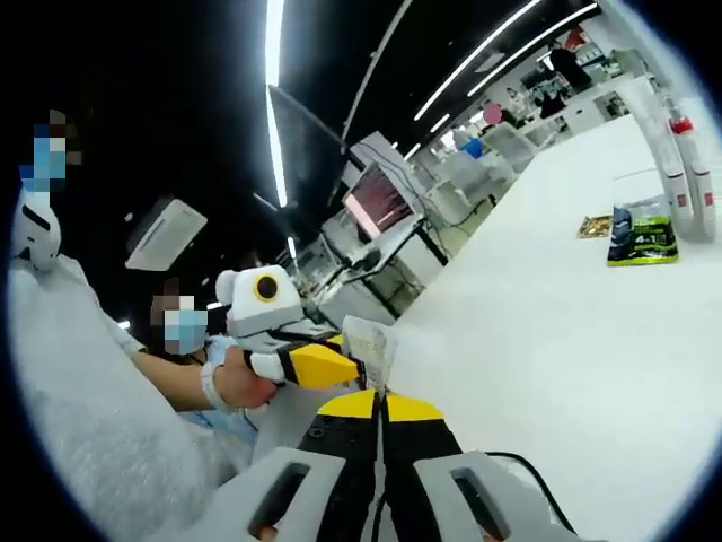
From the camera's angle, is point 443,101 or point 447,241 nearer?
point 447,241

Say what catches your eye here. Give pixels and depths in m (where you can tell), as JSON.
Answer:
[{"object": "table", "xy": [540, 372], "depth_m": 0.192}, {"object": "clear sachet", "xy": [370, 344]}]

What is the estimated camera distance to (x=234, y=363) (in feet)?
0.700

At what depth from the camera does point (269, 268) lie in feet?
0.723

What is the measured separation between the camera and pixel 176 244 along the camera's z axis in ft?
6.590

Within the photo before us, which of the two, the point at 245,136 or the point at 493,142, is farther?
the point at 245,136

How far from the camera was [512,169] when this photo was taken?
1693 millimetres

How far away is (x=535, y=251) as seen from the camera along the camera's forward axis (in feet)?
1.181

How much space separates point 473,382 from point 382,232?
73.9 cm

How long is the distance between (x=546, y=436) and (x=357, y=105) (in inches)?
158.11

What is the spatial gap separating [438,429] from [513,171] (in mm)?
2258

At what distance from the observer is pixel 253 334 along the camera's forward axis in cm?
20.1

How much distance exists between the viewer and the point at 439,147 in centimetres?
488.3

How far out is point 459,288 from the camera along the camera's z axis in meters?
0.480

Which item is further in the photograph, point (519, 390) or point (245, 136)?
point (245, 136)

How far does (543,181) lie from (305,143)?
0.769 metres

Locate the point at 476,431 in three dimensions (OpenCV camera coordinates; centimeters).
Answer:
(10.3, 15.2, 19.4)

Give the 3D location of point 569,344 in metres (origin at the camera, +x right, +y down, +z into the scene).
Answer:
(0.203, 0.065, 0.184)
